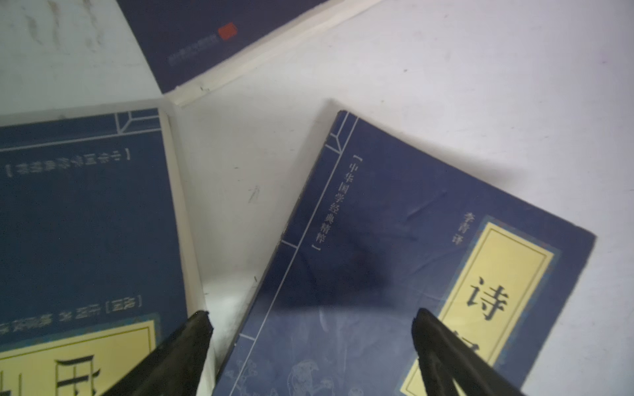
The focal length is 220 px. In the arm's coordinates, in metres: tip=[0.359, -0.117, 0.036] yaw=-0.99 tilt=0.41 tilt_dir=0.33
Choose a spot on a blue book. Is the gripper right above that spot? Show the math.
Blue book: pixel (401, 237)
Spot straight below the gripper: (310, 294)
Error right in the picture ≈ 0.046 m
Error up in the picture ≈ 0.028 m
Picture right, in the arm's axes = (cos(yaw), sin(yaw)) = (cos(-0.99), sin(-0.99)) = (0.549, -0.836)
Picture up, in the arm's axes = (-sin(yaw), cos(yaw)) = (0.836, 0.549)
Move = error right * picture right + error up * picture up = 0.046 * (0.549, -0.836) + 0.028 * (0.836, 0.549) = (0.049, -0.023) m
Target = tip + move = (0.359, -0.117) + (0.049, -0.023) = (0.408, -0.140) m
Distance to move = sqrt(0.049^2 + (-0.023)^2) = 0.054 m
Lined up (within 0.02 m)? 0.054 >= 0.02, so no
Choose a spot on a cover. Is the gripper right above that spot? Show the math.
Cover: pixel (188, 35)
Spot straight below the gripper: (310, 294)
Error right in the picture ≈ -0.053 m
Error up in the picture ≈ 0.114 m
Picture right, in the arm's axes = (cos(yaw), sin(yaw)) = (cos(-0.99), sin(-0.99)) = (0.549, -0.836)
Picture up, in the arm's axes = (-sin(yaw), cos(yaw)) = (0.836, 0.549)
Move = error right * picture right + error up * picture up = -0.053 * (0.549, -0.836) + 0.114 * (0.836, 0.549) = (0.066, 0.107) m
Target = tip + move = (0.359, -0.117) + (0.066, 0.107) = (0.425, -0.010) m
Distance to move = sqrt(0.066^2 + 0.107^2) = 0.126 m
Lined up (within 0.02 m)? 0.126 >= 0.02, so no
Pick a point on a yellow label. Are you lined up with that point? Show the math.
Yellow label: pixel (507, 263)
Spot straight below the gripper: (310, 294)
Error right in the picture ≈ 0.094 m
Error up in the picture ≈ 0.019 m
Picture right, in the arm's axes = (cos(yaw), sin(yaw)) = (cos(-0.99), sin(-0.99)) = (0.549, -0.836)
Picture up, in the arm's axes = (-sin(yaw), cos(yaw)) = (0.836, 0.549)
Move = error right * picture right + error up * picture up = 0.094 * (0.549, -0.836) + 0.019 * (0.836, 0.549) = (0.067, -0.068) m
Target = tip + move = (0.359, -0.117) + (0.067, -0.068) = (0.426, -0.185) m
Distance to move = sqrt(0.067^2 + (-0.068)^2) = 0.095 m
Lined up (within 0.02 m)? 0.095 >= 0.02, so no
